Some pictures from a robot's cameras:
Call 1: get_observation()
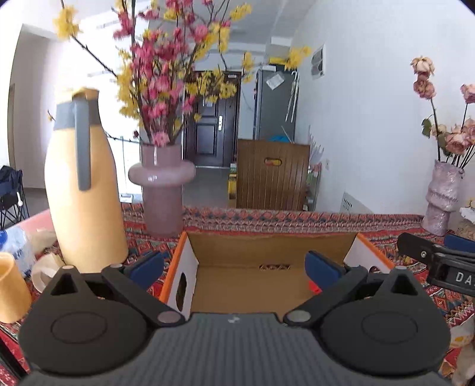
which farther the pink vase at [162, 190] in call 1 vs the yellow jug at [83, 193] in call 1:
The pink vase.
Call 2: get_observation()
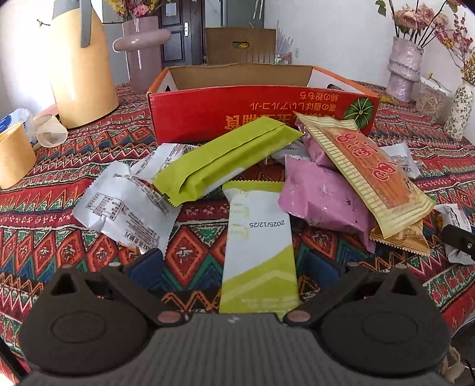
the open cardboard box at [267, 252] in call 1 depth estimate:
15.0in.
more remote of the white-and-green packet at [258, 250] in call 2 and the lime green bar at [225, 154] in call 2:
The lime green bar.
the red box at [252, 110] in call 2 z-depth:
9.7in.
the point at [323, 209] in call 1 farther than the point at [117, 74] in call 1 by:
63.6in.
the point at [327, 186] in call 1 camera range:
71.3in.
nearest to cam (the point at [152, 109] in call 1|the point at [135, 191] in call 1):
The point at [152, 109] in call 1.
